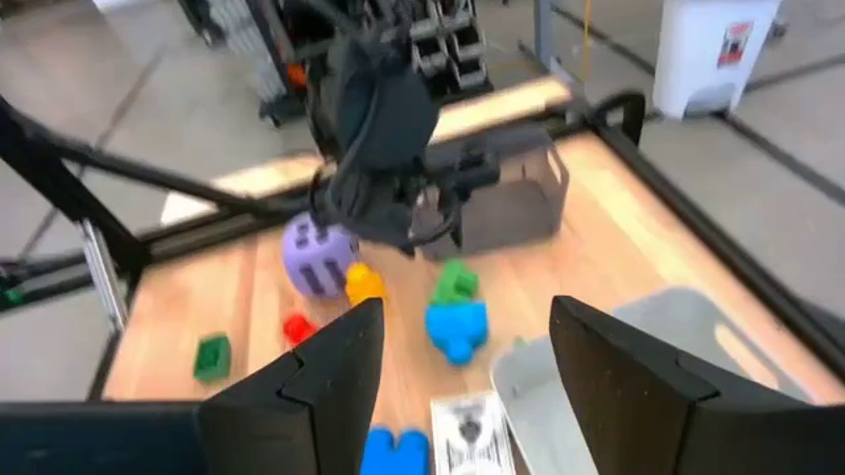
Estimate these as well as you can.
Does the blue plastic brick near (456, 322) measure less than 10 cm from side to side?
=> yes
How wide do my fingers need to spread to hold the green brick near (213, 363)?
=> 3.7 cm
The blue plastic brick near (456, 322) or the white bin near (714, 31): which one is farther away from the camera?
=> the white bin
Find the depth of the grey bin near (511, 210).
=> 56.0 cm
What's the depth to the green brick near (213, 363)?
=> 47.4 cm
